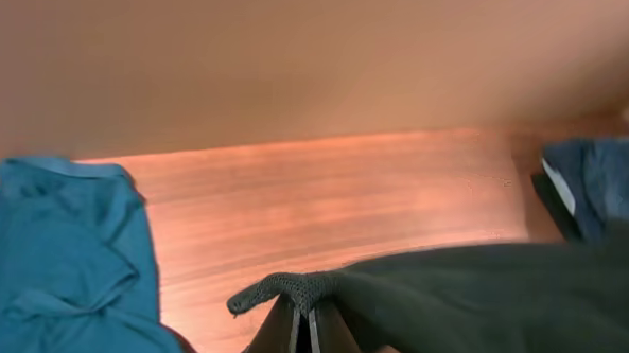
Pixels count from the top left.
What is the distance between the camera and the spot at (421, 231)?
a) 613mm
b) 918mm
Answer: a)
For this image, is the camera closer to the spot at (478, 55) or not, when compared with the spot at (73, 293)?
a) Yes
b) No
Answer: b)
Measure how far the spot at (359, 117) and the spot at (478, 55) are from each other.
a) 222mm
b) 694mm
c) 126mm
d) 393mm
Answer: a)
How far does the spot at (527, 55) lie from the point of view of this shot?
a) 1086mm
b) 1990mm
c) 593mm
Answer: c)
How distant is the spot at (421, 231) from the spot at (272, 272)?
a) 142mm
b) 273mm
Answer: b)
